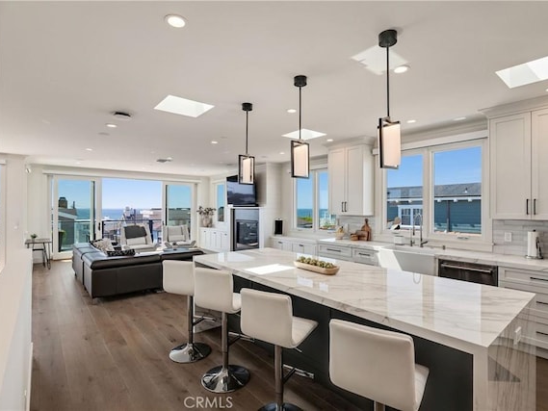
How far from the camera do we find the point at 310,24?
6.27 feet

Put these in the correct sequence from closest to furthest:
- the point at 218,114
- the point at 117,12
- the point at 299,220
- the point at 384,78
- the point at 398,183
1. the point at 117,12
2. the point at 384,78
3. the point at 218,114
4. the point at 398,183
5. the point at 299,220

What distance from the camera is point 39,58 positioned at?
2359 mm

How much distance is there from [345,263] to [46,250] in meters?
8.64

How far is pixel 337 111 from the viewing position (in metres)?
3.60

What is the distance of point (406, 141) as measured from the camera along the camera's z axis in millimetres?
4857

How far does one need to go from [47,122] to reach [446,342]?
5.02 m

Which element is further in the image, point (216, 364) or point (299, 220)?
point (299, 220)

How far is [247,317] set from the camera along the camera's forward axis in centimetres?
205

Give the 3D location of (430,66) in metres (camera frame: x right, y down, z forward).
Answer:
(1.29, -1.14, 2.45)

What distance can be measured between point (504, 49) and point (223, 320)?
119 inches

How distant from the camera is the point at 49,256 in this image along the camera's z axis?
8343 mm

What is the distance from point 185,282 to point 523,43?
3.37 m

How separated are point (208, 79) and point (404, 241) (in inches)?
146

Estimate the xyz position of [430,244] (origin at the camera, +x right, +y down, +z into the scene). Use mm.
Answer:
(2374, 582, 4481)

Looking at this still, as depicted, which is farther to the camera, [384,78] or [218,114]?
[218,114]

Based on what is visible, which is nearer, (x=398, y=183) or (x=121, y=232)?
(x=398, y=183)

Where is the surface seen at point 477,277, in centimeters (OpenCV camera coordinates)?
(232, 82, 337)

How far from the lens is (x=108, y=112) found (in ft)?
12.1

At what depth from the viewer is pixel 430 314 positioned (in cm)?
157

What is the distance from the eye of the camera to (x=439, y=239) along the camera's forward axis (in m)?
4.43

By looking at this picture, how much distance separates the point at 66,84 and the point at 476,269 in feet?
15.3

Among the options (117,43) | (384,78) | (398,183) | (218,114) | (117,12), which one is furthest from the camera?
(398,183)
